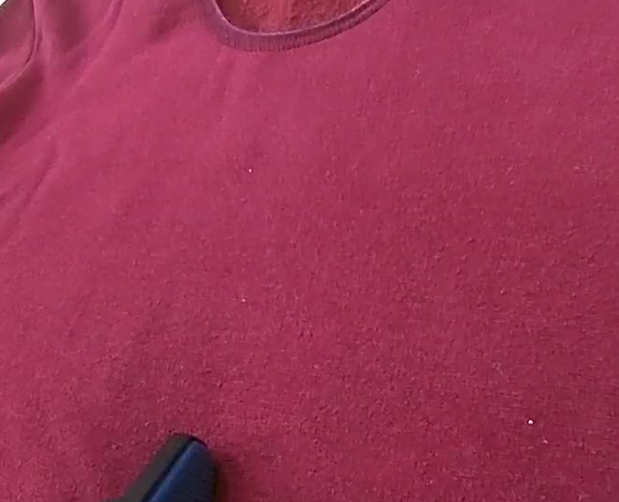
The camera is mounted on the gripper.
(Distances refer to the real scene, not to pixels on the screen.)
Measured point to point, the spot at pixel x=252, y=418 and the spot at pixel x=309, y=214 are 5.3 cm apart.
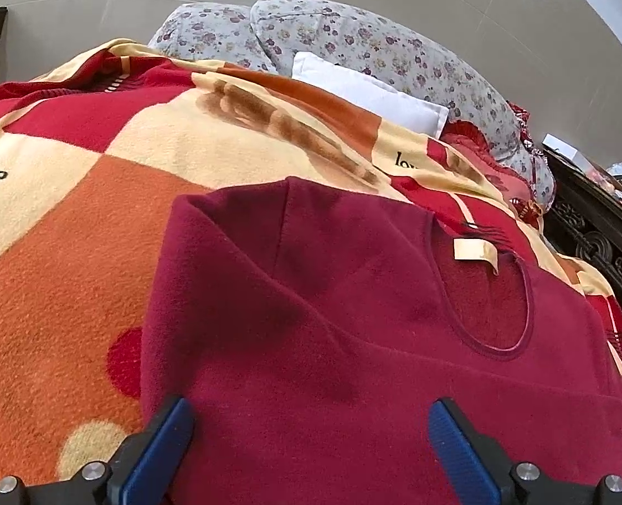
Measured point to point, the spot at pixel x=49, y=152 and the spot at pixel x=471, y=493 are 28.3 cm apart.
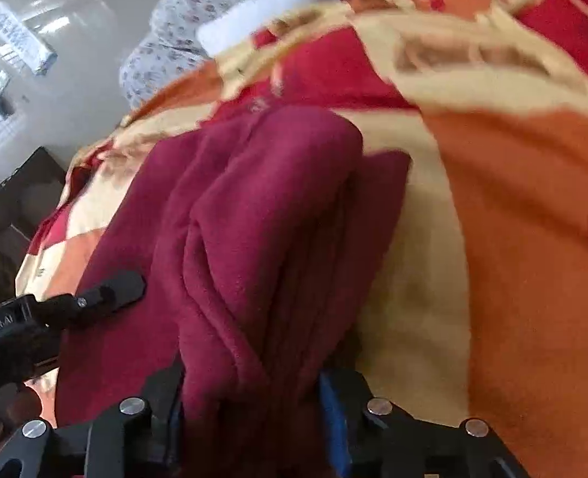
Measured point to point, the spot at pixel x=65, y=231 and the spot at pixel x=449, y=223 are 55.9 cm apart.
